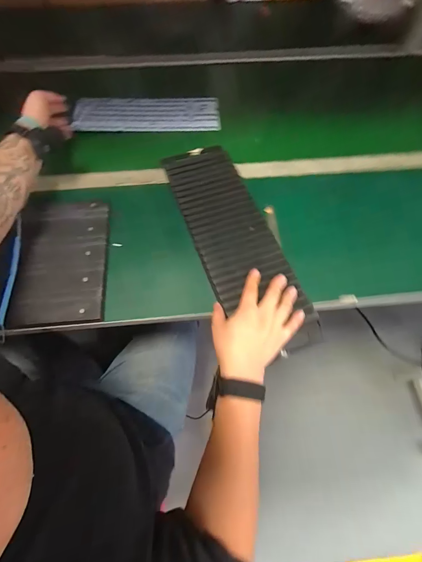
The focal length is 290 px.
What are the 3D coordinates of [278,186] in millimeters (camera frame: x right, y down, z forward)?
(140, -196, 609)

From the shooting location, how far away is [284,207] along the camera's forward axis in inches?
23.81

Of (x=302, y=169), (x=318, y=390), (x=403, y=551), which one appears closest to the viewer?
(x=302, y=169)

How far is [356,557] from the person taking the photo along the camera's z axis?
889 millimetres

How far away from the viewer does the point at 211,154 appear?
615 millimetres

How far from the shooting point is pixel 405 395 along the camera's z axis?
1.165 m

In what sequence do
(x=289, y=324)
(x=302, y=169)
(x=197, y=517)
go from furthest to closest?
(x=302, y=169) → (x=289, y=324) → (x=197, y=517)

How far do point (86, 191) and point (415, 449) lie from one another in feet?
4.397

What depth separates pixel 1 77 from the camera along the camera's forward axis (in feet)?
3.105

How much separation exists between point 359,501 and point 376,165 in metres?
1.096

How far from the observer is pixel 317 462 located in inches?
46.79

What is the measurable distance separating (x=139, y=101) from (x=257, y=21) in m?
0.602

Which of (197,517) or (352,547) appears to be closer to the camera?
(197,517)

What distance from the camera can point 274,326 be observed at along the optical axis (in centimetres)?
42.7

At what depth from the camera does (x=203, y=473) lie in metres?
0.364

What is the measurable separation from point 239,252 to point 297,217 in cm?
17.8

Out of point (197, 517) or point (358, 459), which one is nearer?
point (197, 517)

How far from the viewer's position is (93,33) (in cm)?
94.7

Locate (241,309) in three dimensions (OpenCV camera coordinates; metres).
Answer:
(0.046, 0.043, 0.438)

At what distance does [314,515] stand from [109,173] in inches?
50.29

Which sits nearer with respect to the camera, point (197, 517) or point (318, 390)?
point (197, 517)

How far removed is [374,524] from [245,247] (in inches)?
41.54

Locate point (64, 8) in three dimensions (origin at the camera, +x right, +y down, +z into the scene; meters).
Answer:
(-0.470, -0.877, 0.943)
